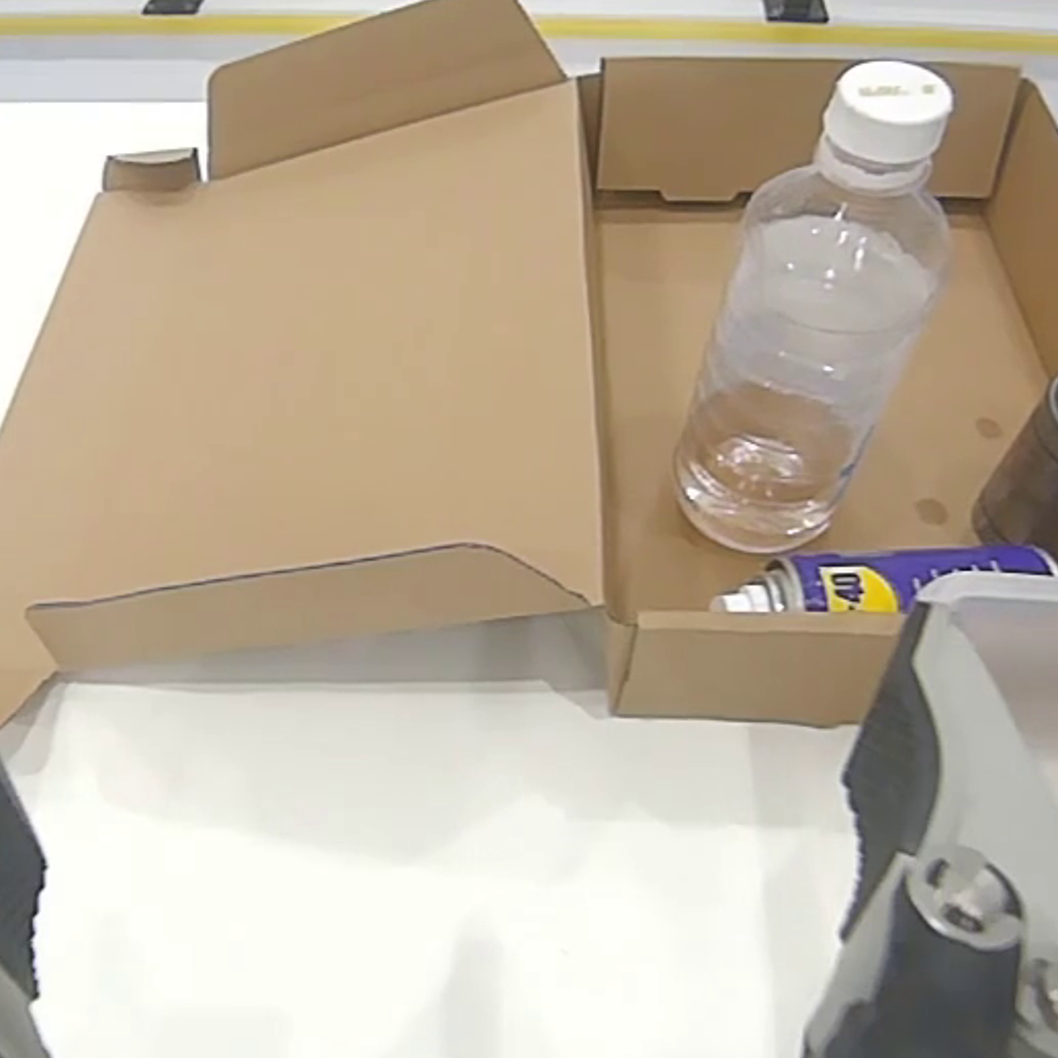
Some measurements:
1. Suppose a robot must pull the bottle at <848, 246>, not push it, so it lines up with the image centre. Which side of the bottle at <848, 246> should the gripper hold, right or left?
Left
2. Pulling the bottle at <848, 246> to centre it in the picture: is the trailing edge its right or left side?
Right
